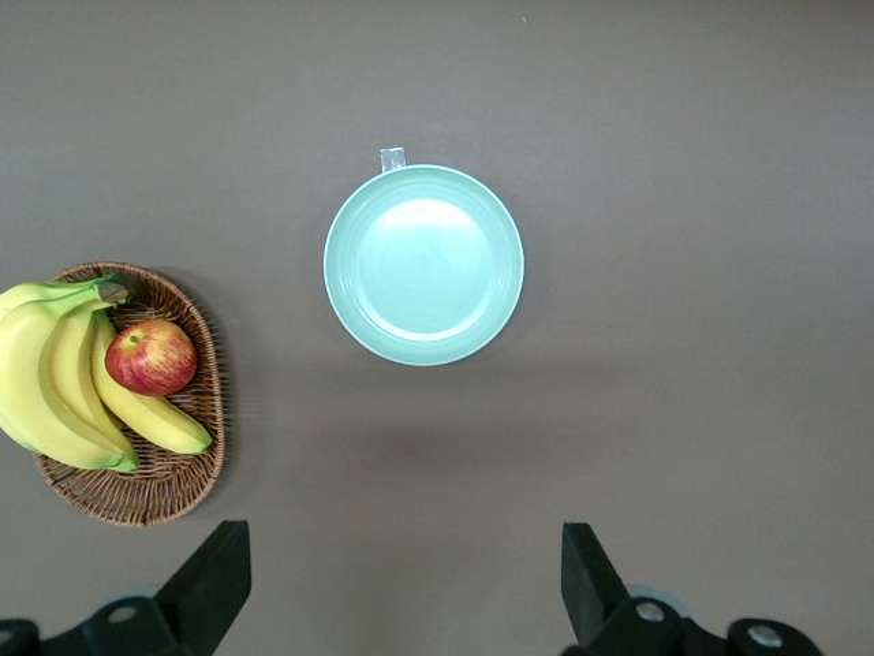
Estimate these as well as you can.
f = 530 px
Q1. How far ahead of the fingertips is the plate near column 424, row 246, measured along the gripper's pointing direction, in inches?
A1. Around 15.2 in forward.

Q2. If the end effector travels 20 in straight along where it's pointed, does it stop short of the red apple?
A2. no

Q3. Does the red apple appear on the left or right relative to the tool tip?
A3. Pretty sure it's left.

